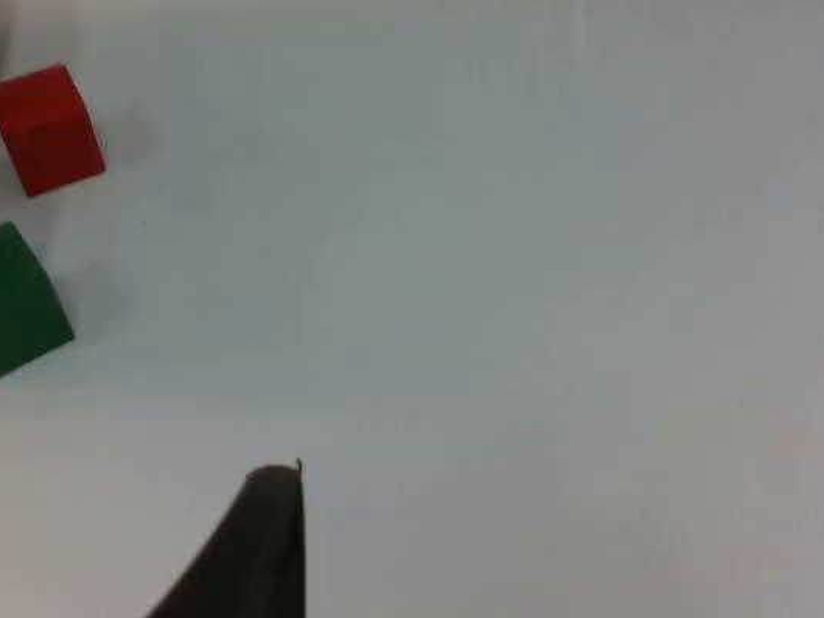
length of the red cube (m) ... 0.066
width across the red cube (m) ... 0.047
